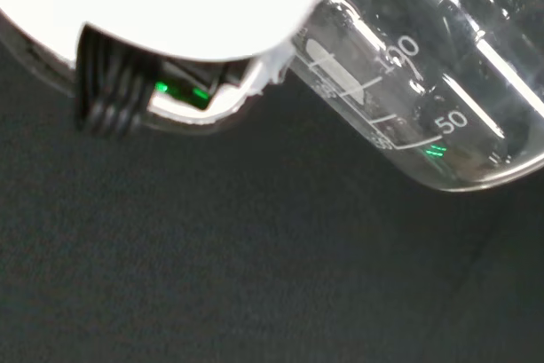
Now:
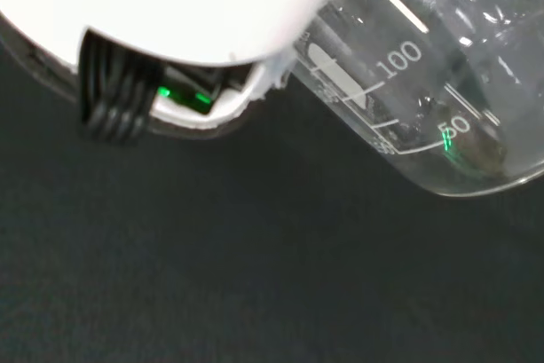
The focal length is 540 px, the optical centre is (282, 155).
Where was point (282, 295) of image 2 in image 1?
[245, 185]
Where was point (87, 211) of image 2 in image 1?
[46, 111]
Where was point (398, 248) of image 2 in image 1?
[348, 140]
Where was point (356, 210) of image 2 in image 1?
[313, 106]
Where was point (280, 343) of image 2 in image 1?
[243, 226]
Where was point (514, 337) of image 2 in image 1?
[433, 209]
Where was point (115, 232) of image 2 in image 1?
[79, 132]
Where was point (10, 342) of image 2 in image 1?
out of view
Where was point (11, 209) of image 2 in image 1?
out of view
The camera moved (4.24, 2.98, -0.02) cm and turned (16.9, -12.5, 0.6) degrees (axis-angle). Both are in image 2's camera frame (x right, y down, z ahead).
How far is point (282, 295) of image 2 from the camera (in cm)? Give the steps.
In image 1: (245, 185)
Lens distortion: small
Without the rotation = (245, 185) rotated by (-16.9, 12.5, -0.6) degrees = (367, 354)
Parallax in x = 367 - 282 = 85 px
Pixels from centre = 367 - 282 = 85 px
Depth = (focal length × move right - pixels from centre × move ahead) / parallax = (540 × 4.24 - 85 × (-0.02)) / 85 = (2289.6 - (-1.7)) / 85 = 2291.3 / 85 = 27.0 cm
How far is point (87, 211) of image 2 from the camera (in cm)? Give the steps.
In image 1: (46, 111)
Lens distortion: small
Without the rotation = (46, 111) rotated by (-16.9, 12.5, -0.6) degrees = (174, 272)
Parallax in x = 174 - 87 = 87 px
Pixels from centre = 174 - 282 = -108 px
Depth = (focal length × move right - pixels from centre × move ahead) / parallax = (540 × 4.24 - (-108) × (-0.02)) / 87 = (2289.6 - 2.16) / 87 = 2287.44 / 87 = 26.3 cm
